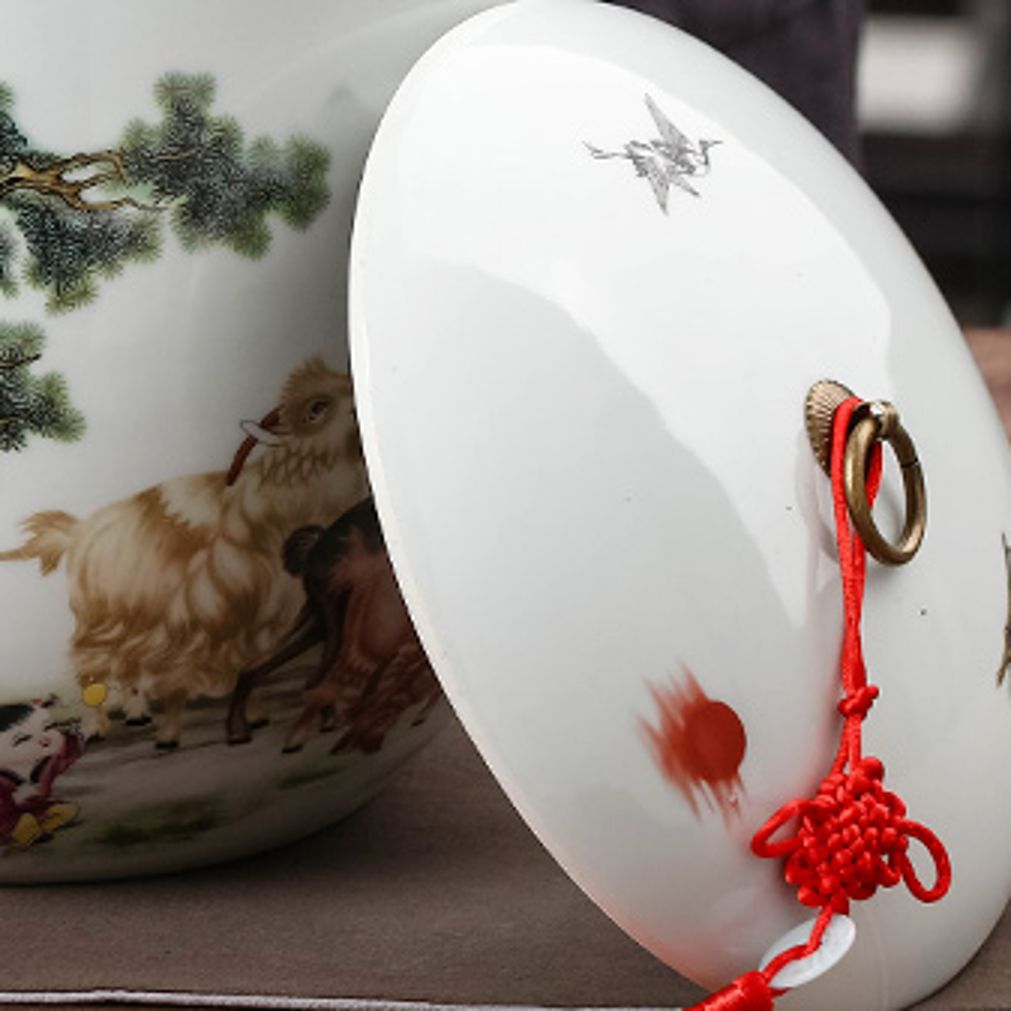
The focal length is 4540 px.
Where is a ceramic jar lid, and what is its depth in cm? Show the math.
Pixel: (685, 487)
Endpoints: (496, 10), (892, 1000)
Size in the image = √((892 − 496)² + (1000 − 10)²) = 1066 px
Physical size ≈ 20.2 cm
Depth = focal length × physical size ÷ size in the image = 4540 × 20.2 ÷ 1066 = 86.0 cm
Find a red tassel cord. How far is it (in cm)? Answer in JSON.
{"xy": [814, 826], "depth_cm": 85.0}
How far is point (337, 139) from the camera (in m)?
0.896
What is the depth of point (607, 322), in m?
0.861
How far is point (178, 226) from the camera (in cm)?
88.2
